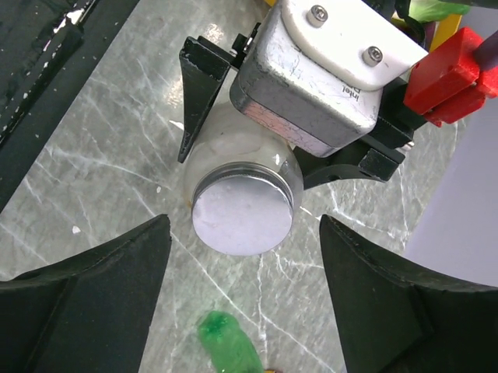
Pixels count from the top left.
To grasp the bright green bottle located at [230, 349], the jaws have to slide left.
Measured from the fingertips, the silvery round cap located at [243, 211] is 8 mm away.
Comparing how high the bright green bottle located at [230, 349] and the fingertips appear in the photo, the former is lower.
